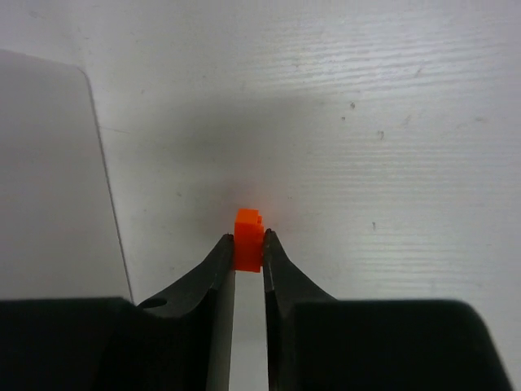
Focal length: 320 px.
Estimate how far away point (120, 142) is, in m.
0.157
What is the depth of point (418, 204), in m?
0.151
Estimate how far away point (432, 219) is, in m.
0.152
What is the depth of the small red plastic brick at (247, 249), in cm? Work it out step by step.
Physical span ≈ 2.8 cm
Edges: (246, 271), (250, 210)
Span in the image = √((250 − 246)² + (271 − 210)²) = 61 px
Depth = focal length × physical span / span in the image = 320 × 2.8 / 61 = 14.7 cm
